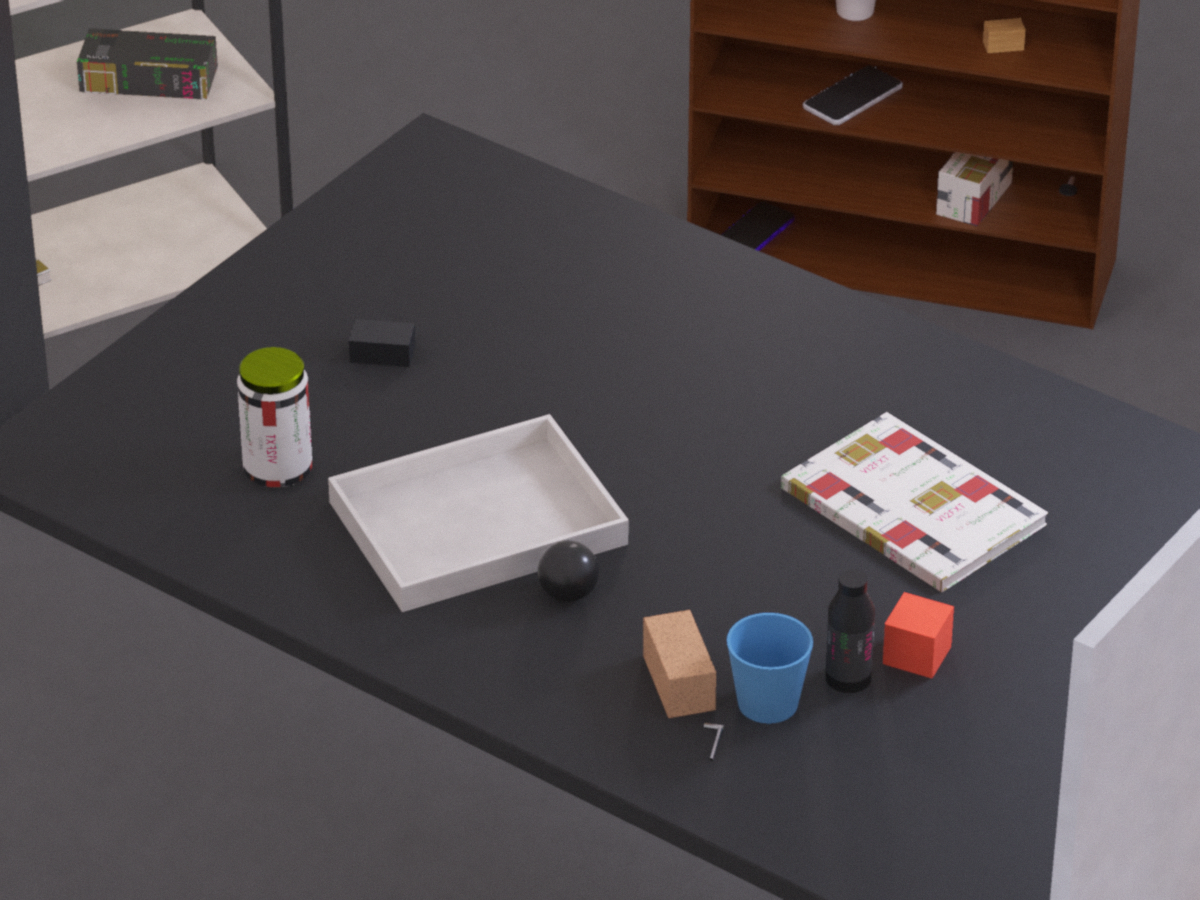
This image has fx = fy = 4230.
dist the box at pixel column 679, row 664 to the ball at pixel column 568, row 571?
19 cm

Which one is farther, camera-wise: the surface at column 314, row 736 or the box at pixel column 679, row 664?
The surface at column 314, row 736

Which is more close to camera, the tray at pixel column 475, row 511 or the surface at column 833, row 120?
The tray at pixel column 475, row 511

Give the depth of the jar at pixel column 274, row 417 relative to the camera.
469 cm

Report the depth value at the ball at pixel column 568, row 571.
456 cm

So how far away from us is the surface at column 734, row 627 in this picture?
443 cm

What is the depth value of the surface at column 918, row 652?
449 cm

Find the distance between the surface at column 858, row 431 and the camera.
481 cm

